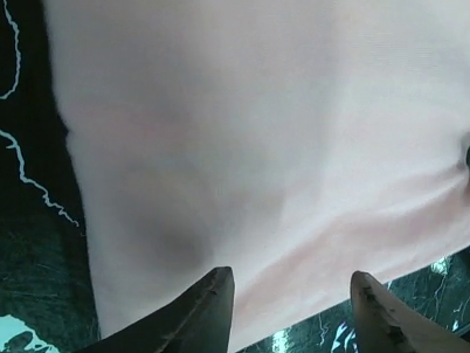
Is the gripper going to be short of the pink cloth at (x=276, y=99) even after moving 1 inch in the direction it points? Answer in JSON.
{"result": true}
